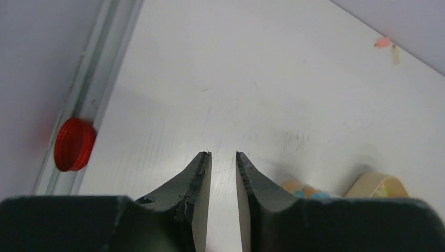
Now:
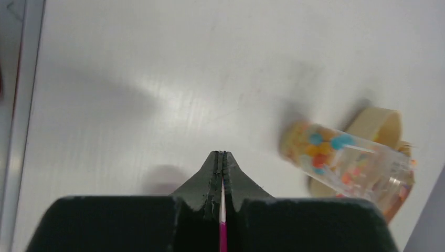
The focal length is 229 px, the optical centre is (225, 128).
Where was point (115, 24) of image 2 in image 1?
[144, 110]
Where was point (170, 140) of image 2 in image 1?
hidden
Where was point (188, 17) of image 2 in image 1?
[192, 104]
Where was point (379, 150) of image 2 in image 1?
hidden
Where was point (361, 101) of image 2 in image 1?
[360, 166]
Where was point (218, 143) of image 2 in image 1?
[214, 194]
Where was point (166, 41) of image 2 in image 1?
[176, 119]
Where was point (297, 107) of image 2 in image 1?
[288, 169]
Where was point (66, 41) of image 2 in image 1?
[115, 120]
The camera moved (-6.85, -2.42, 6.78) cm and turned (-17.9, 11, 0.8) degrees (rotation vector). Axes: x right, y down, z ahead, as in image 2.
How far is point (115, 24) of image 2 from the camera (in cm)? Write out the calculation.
In image 1: (144, 110)
Lens distortion: small
Corrected for the turn = (144, 110) rotated by (17.9, -11, -0.8) degrees = (80, 29)
Shift in x = 80 - 115 = -35 px
Pixels from centre = 80 - 225 = -145 px
Depth = (focal length · move right - pixels from centre · move ahead) / shift = (229 · (-6.85) - (-145) · 6.78) / (-35) = (-1568.65 - (-983.1)) / (-35) = -585.55 / (-35) = 16.7 cm
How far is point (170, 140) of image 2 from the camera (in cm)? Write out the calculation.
In image 1: hidden, so can't triangulate
Depth ≈ 22.0 cm
